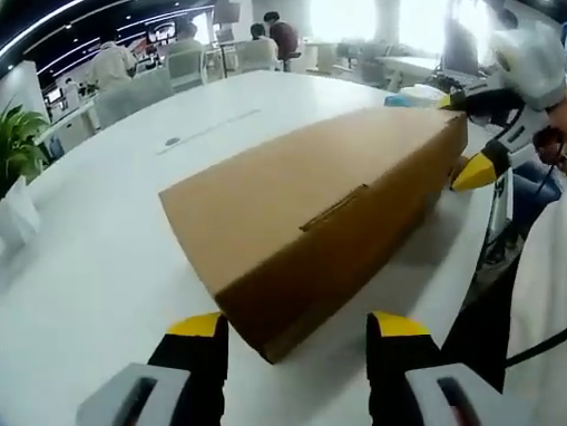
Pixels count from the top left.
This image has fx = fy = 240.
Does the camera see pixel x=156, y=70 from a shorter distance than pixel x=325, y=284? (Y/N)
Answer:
N
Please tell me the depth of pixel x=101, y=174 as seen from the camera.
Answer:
43.8 cm
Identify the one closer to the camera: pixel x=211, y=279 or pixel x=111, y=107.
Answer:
Pixel x=211, y=279
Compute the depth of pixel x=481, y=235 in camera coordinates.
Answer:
23.3 cm
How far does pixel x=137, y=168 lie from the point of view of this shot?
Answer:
42.5 cm
